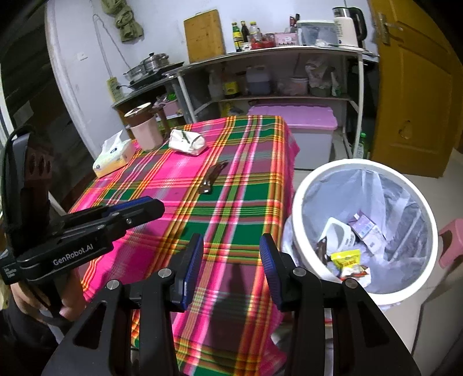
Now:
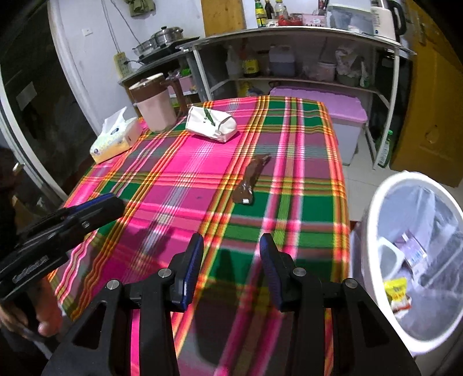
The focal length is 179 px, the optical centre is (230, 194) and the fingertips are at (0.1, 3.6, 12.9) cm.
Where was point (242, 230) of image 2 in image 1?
[203, 209]
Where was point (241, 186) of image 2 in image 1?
[203, 182]
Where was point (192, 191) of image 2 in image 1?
[172, 190]
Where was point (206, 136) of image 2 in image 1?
[184, 151]
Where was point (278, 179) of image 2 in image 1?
[231, 176]
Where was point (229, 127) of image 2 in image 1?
[199, 143]
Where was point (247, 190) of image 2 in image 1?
[207, 184]
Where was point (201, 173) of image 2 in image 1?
[179, 177]
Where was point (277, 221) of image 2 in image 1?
[226, 202]
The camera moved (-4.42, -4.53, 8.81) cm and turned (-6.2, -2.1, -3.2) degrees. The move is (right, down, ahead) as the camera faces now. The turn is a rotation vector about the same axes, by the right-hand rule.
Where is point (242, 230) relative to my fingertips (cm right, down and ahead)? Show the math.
In image 1: (203, 209)
Lens distortion: small
With the camera's turn undone = (203, 209) rotated by (6.2, 2.1, 3.2) degrees = (209, 188)
Parallax in y = 188 - 230 = -42 px
Pixels from centre = 188 - 194 = -6 px
Depth = (focal length * move down - pixels from centre * move ahead) / parallax = (179 * (-4.53) - (-6) * 8.81) / (-42) = (-810.87 - (-52.86)) / (-42) = -758.01 / (-42) = 18.0 cm
Right of the camera = (x - centre x) * depth / focal length = (242 - 230) * 18.0 / 179 = 1.2 cm
Down from the camera = (y - centre y) * depth / focal length = (230 - 194) * 18.0 / 179 = 3.6 cm
Offset = (right, down, depth) - fingertips = (1.2, 3.6, 18.0) - (0.1, 3.6, 12.9) = (1.1, 0.0, 5.1) cm
Between the fingers? no
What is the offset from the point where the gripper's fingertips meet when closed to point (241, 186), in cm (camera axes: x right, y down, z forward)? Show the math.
In image 1: (203, 182)
Lens distortion: small
With the camera's turn undone = (203, 182) rotated by (6.2, 2.1, 3.2) degrees = (211, 161)
Parallax in x = 211 - 241 = -30 px
Pixels from centre = 211 - 230 = -19 px
Depth = (focal length * move right - pixels from centre * move ahead) / parallax = (179 * (-4.42) - (-19) * 8.81) / (-30) = (-791.18 - (-167.39)) / (-30) = -623.79 / (-30) = 20.8 cm
Right of the camera = (x - centre x) * depth / focal length = (241 - 230) * 20.8 / 179 = 1.3 cm
Down from the camera = (y - centre y) * depth / focal length = (186 - 194) * 20.8 / 179 = -0.9 cm
Offset = (right, down, depth) - fingertips = (1.3, -0.9, 20.8) - (0.1, 3.6, 12.9) = (1.2, -4.5, 7.9) cm
Between the fingers? no
